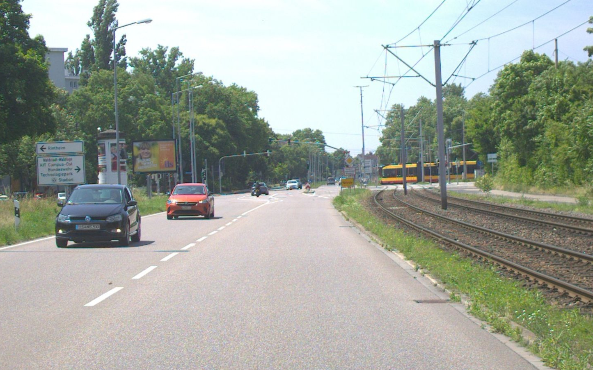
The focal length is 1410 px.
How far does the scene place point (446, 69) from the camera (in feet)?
202

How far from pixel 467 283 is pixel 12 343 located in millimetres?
7794

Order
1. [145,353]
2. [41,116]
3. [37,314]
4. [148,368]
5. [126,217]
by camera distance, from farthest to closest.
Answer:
[41,116] → [126,217] → [37,314] → [145,353] → [148,368]

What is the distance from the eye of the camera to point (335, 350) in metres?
12.5

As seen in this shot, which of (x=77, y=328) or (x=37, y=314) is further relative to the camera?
(x=37, y=314)

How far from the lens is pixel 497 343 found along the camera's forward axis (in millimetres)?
13181

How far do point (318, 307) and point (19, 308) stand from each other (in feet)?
11.8

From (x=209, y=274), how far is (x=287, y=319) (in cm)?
731

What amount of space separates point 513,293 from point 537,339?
466 cm

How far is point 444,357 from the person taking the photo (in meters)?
12.0

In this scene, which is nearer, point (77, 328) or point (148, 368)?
point (148, 368)

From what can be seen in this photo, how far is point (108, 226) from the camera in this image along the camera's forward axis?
32.7 m

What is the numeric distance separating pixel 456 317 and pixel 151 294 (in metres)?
4.85

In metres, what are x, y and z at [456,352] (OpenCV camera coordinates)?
(1.41, 1.48, 12.45)

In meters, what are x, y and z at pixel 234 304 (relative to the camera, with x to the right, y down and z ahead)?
(-0.76, 1.47, 17.32)

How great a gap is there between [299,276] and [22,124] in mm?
54597

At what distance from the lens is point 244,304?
1732 cm

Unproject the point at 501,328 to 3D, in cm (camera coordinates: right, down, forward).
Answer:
(210, 146, 1444)

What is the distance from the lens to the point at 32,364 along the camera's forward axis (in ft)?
38.2

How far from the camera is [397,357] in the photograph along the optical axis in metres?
12.2

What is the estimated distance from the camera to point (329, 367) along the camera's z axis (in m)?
11.4

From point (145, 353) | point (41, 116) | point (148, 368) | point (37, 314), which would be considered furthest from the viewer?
point (41, 116)
